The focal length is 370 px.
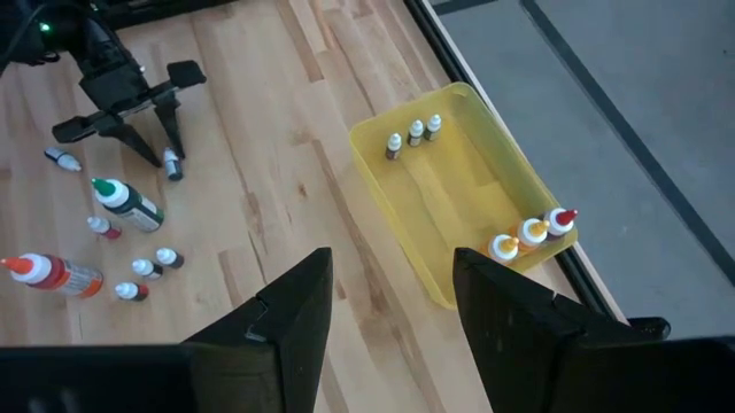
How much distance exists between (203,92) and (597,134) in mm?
1628

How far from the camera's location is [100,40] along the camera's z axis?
1.409 feet

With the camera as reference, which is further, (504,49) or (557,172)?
(504,49)

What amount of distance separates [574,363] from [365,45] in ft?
2.020

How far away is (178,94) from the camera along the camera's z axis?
55.2cm

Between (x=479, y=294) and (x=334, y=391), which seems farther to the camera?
(x=334, y=391)

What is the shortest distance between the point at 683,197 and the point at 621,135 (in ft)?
1.124

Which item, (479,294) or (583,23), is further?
(583,23)

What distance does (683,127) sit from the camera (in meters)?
1.638

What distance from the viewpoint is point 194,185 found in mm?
500

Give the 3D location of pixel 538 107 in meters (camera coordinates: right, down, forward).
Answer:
(0.757, -0.422, 1.634)

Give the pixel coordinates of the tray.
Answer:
(461, 218)

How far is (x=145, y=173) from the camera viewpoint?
502 millimetres

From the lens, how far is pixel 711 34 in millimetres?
1856

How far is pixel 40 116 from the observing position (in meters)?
0.525

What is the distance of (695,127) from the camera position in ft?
5.385

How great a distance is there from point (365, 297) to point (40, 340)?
1.224ft

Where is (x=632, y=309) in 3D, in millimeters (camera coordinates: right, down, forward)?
(951, 377, 1320)
